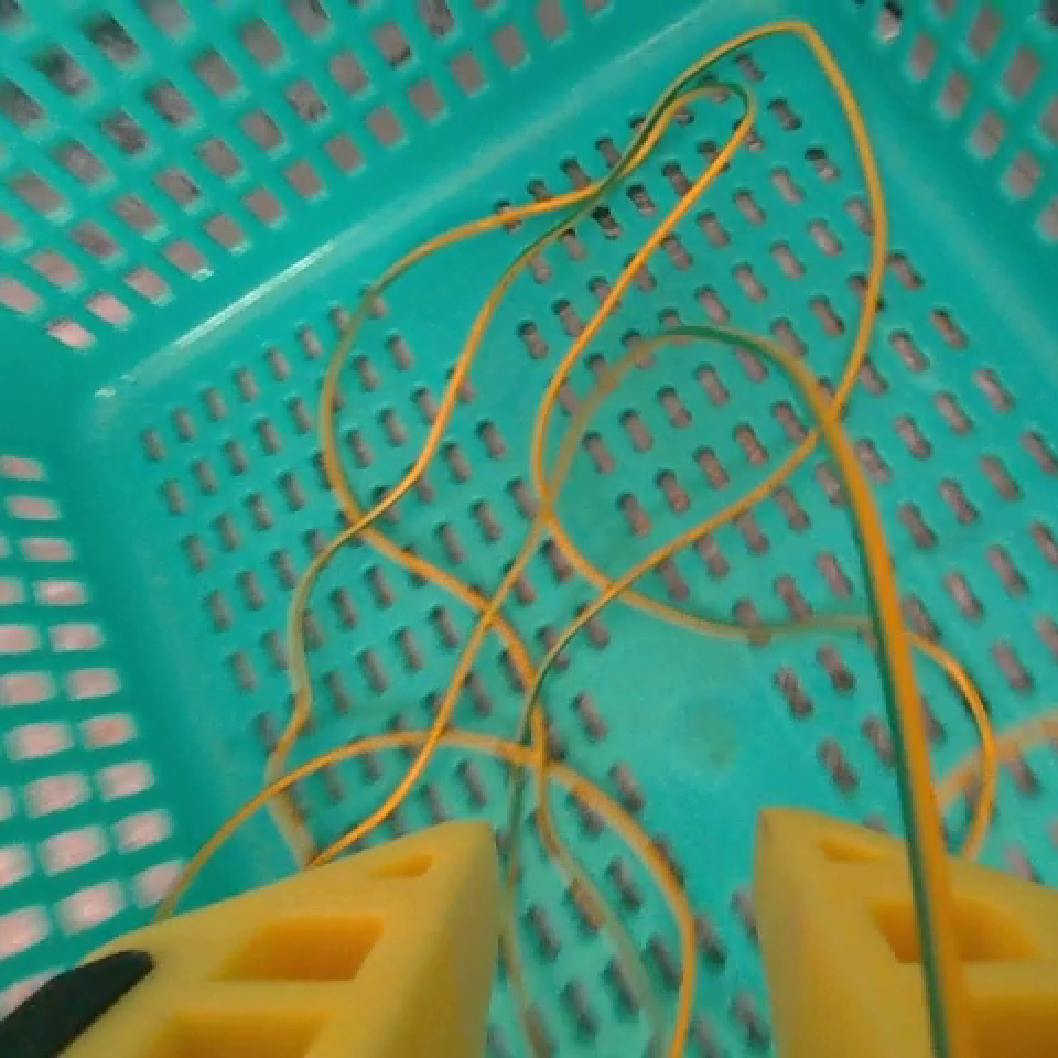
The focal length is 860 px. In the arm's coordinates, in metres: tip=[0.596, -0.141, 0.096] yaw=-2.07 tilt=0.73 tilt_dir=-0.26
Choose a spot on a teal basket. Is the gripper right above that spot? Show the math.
Teal basket: pixel (159, 192)
Where the gripper would land: (703, 815)
Gap right in the image ≈ -0.101 m
Gap up in the image ≈ 0.124 m
Image right, in the arm's axes = (cos(yaw), sin(yaw)) = (cos(-2.07), sin(-2.07)) = (-0.479, -0.878)
Image up, in the arm's axes = (-sin(yaw), cos(yaw)) = (0.878, -0.479)
Move = gap right * image right + gap up * image up = -0.101 * (-0.479, -0.878) + 0.124 * (0.878, -0.479) = (0.157, 0.029) m
New position = tip + move = (0.596, -0.141) + (0.157, 0.029) = (0.753, -0.112) m
Distance to move = sqrt(0.157^2 + 0.029^2) = 0.160 m
Lined up (within 0.02 m)? 0.160 >= 0.02, so no
